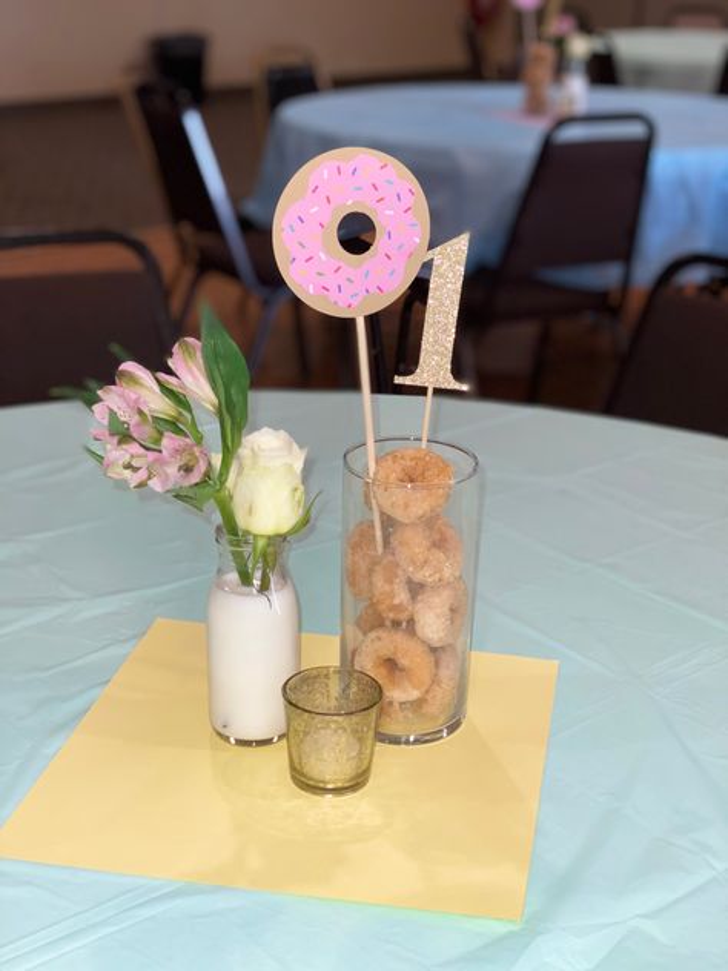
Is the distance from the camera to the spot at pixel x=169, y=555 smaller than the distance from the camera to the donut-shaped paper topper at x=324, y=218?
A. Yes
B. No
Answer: B
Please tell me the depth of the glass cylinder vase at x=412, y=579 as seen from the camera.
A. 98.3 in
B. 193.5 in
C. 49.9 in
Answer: C
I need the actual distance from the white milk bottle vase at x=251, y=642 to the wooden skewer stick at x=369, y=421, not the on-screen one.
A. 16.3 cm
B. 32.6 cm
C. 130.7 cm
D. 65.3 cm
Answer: A
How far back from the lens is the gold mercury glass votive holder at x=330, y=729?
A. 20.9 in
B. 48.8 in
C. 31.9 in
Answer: B
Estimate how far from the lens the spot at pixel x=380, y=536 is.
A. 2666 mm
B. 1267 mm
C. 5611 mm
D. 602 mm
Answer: B
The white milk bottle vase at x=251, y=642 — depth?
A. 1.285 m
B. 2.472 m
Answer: A
